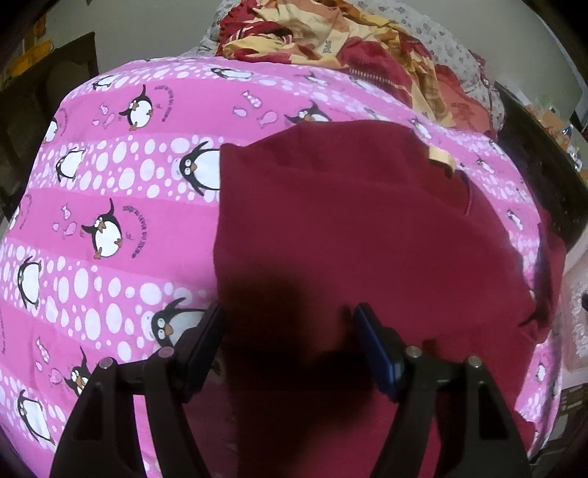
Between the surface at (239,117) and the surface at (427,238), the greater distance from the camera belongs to the surface at (239,117).
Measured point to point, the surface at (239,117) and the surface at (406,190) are 16.5 cm apart.
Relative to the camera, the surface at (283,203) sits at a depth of 15.8 cm.
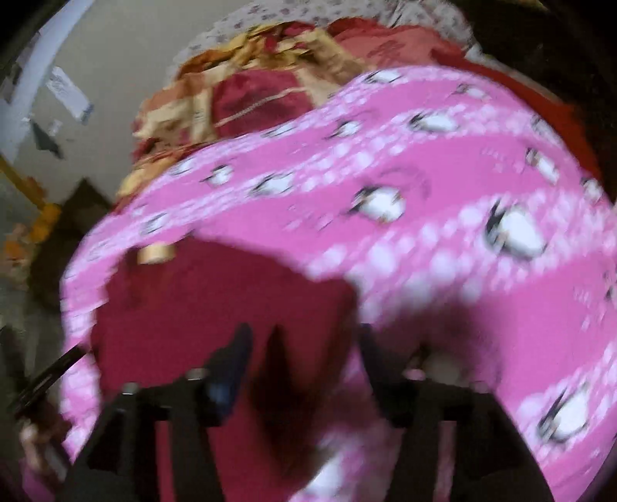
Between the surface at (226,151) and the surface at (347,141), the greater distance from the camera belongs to the surface at (226,151).
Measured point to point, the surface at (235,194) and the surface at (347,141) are 14.6 cm apart.
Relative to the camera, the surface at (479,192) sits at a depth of 13.2 cm.
